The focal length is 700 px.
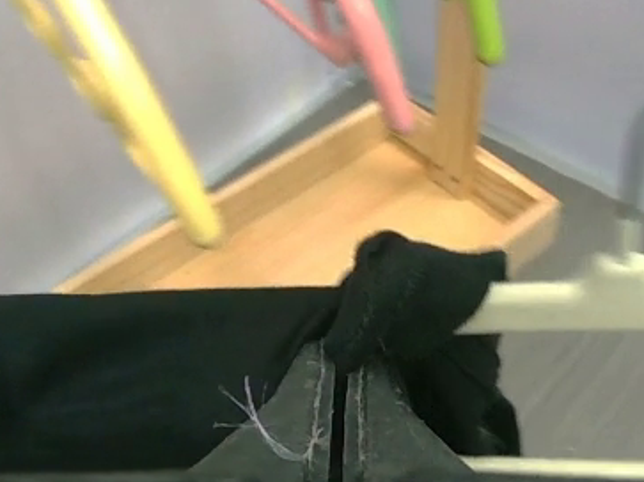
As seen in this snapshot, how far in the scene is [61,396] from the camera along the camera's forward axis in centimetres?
17.3

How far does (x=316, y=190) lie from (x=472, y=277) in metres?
0.594

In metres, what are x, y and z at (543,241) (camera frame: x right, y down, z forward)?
(0.207, 0.001, 0.644)

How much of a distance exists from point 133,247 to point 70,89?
0.151 meters

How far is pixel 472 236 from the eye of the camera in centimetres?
67.0

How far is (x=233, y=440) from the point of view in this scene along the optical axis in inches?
3.60

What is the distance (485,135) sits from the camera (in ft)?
2.640

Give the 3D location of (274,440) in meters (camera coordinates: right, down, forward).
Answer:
(-0.006, 0.026, 0.091)

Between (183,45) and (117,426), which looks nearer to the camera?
(117,426)

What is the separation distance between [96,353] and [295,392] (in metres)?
0.081

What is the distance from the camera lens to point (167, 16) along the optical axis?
0.674 metres

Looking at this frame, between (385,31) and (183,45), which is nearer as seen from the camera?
(385,31)

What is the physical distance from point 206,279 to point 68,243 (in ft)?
0.503

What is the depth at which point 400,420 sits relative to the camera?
99mm

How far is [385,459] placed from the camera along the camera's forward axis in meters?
0.085

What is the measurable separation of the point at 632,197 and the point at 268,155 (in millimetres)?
393

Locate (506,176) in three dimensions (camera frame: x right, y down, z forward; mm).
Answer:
(174, -60, 653)

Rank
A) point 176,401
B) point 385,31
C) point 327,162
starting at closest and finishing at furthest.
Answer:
point 176,401
point 385,31
point 327,162

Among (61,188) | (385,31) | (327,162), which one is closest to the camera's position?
(385,31)

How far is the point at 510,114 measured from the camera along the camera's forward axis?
816 mm

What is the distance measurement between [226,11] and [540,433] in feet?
1.655

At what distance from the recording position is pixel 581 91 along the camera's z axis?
2.379 ft

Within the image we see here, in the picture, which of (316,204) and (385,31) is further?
(316,204)
